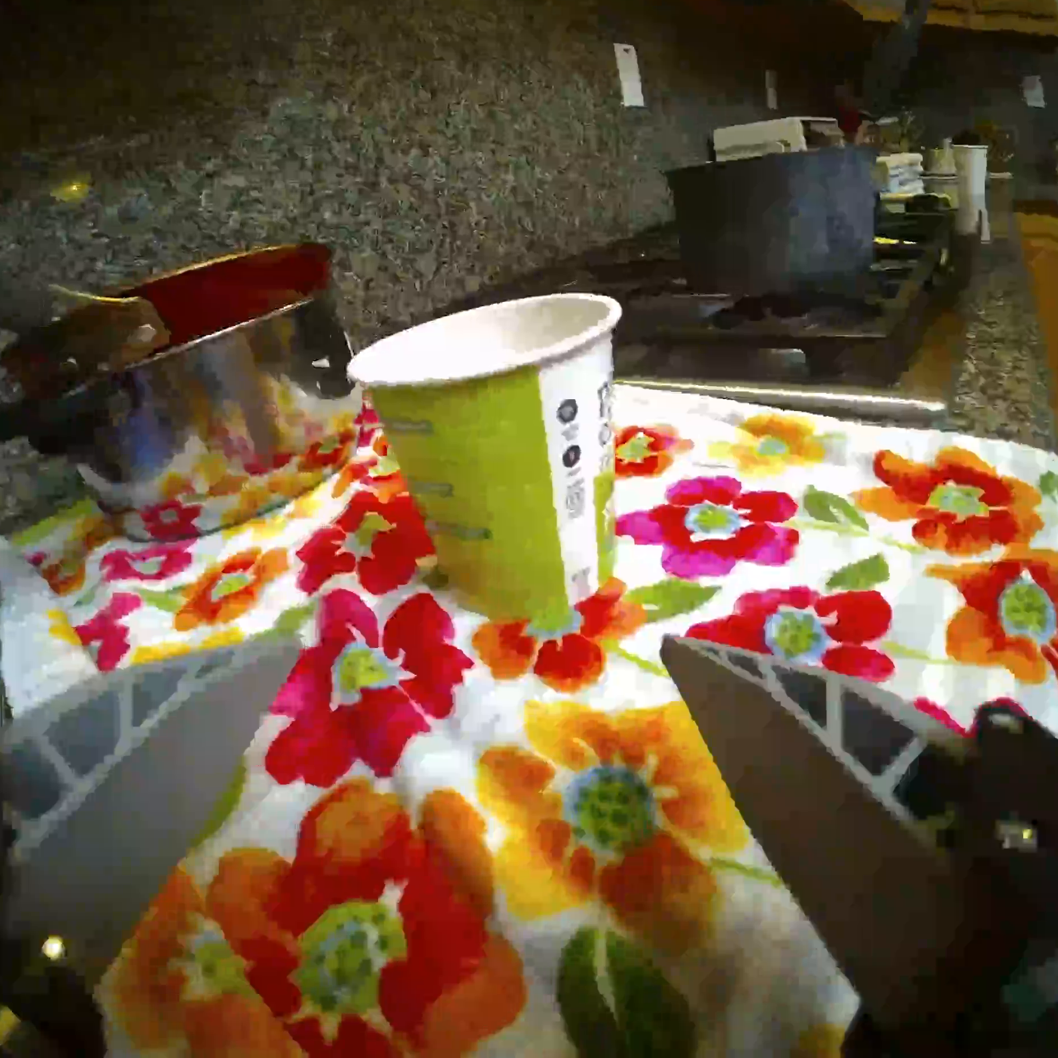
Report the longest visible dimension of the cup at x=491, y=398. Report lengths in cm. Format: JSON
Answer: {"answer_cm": 10.7}
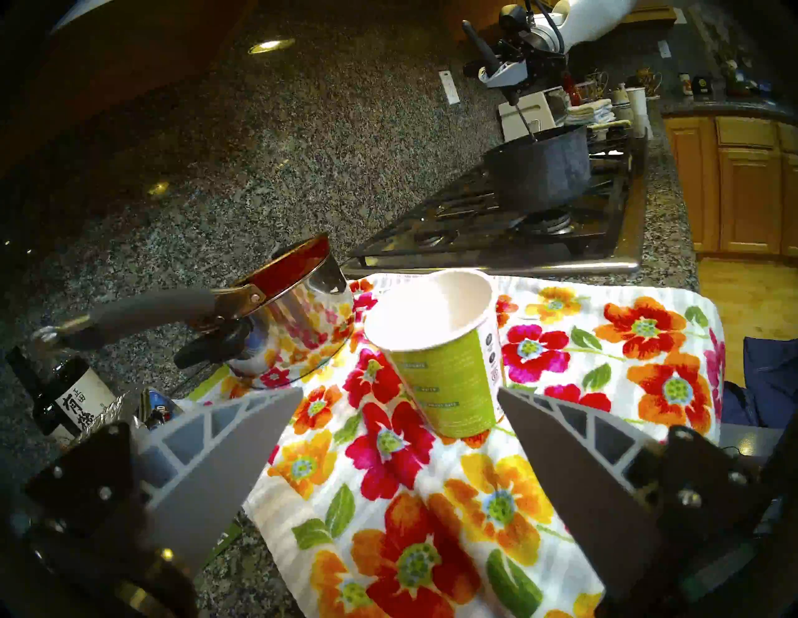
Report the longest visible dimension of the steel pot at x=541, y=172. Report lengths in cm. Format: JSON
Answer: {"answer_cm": 13.6}
